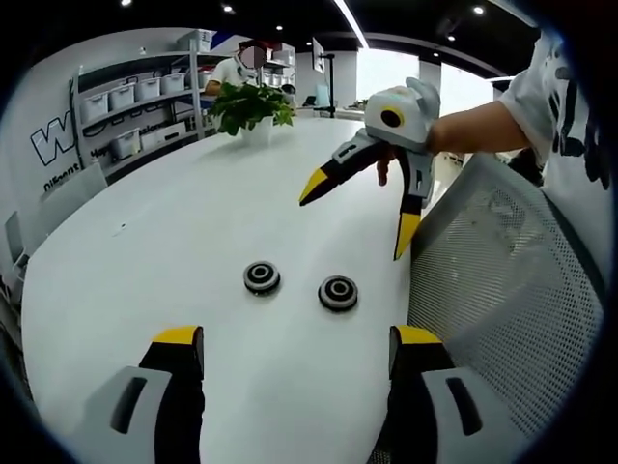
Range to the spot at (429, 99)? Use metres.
0.146 m
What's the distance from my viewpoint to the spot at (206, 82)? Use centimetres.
182.9 cm
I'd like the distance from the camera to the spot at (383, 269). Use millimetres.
263 mm
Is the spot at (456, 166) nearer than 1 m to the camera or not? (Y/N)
N
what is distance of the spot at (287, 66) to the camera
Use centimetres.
326.4 cm
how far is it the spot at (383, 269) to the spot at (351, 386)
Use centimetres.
16.2 cm
